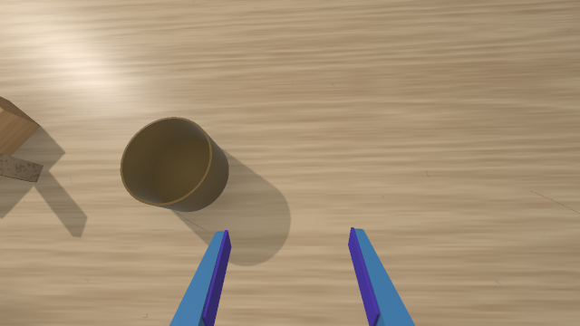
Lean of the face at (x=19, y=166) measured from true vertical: 0 deg
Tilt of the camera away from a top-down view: 18 deg
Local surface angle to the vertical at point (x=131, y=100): 90 deg
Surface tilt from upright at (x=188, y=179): 90 deg
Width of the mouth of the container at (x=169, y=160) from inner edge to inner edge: 3 inches
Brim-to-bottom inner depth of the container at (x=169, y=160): 2 inches
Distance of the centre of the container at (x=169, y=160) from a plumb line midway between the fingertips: 5 inches
